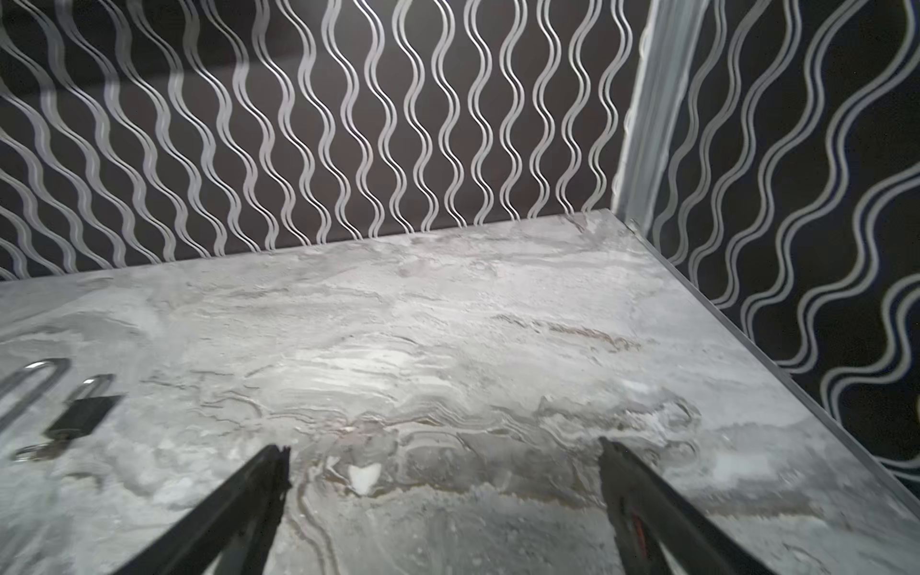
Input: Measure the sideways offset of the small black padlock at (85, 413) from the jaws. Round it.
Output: 29 cm left.
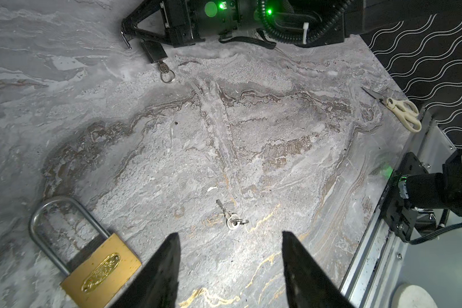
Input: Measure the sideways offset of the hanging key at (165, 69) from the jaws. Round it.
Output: 10 cm left.
